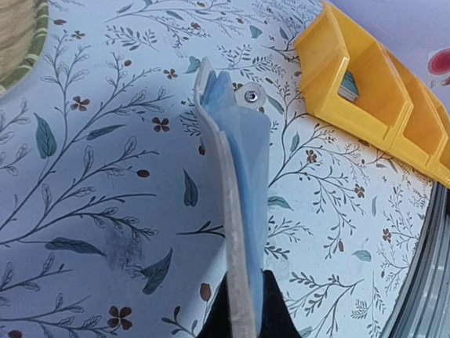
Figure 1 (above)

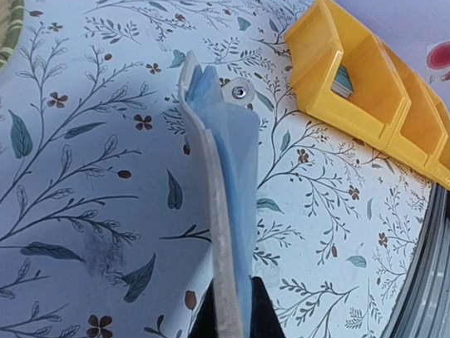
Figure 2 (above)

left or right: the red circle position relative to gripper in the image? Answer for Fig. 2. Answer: right
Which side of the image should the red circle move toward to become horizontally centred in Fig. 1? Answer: left
